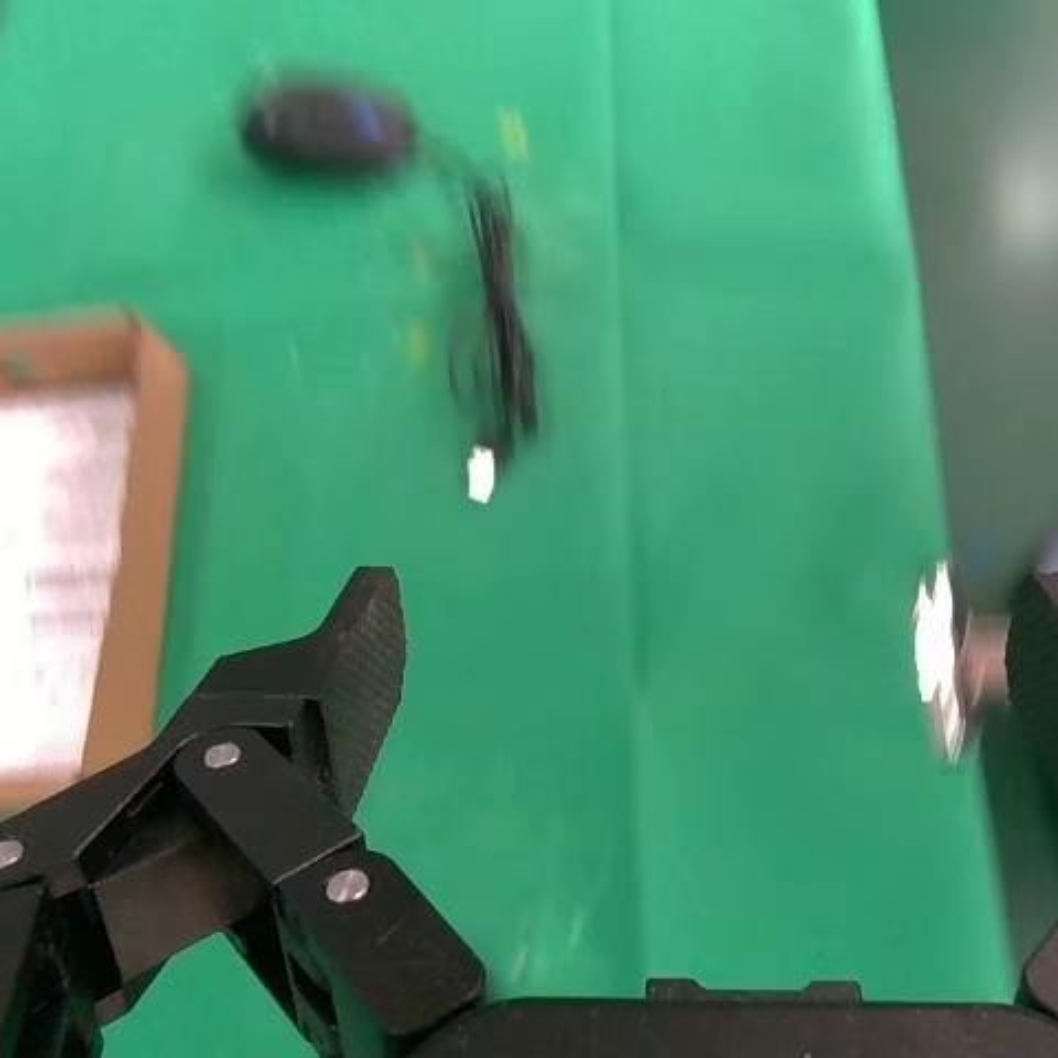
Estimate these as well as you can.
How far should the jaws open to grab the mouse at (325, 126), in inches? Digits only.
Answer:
2
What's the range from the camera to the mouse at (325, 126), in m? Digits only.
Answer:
0.55
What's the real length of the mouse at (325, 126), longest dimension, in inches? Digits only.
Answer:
4
